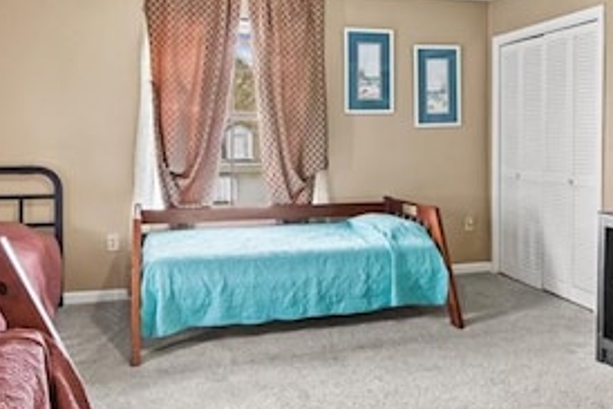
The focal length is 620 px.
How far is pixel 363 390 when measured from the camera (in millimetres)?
2931

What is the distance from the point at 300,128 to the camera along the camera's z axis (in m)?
4.64

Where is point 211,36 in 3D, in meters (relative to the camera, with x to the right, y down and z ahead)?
(-0.66, -1.21, 4.37)

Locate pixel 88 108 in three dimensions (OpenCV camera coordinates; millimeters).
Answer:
(-1484, -681, 4342)

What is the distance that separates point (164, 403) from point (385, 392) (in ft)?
3.21

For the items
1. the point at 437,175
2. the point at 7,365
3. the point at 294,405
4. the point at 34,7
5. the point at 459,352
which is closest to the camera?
the point at 7,365

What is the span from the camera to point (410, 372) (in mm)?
3113

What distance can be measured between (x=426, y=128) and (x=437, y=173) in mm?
381

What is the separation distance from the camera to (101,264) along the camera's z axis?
176 inches

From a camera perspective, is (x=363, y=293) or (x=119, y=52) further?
(x=119, y=52)

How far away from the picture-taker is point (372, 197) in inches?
195

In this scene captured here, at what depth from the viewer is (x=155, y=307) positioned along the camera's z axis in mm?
3388

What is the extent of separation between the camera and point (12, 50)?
164 inches

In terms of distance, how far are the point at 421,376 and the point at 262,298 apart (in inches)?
38.8

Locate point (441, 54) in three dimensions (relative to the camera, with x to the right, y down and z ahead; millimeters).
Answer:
(1118, -1235, 4916)

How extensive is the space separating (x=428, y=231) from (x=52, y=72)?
2.72 meters

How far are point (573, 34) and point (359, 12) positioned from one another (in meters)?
1.62

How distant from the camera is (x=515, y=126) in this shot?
15.4 feet

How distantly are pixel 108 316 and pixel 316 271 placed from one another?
57.0 inches

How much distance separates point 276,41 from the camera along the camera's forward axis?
451 centimetres

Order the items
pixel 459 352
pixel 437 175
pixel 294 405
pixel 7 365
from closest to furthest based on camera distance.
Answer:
pixel 7 365 < pixel 294 405 < pixel 459 352 < pixel 437 175

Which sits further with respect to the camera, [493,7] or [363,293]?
[493,7]

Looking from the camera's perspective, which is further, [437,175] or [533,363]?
[437,175]
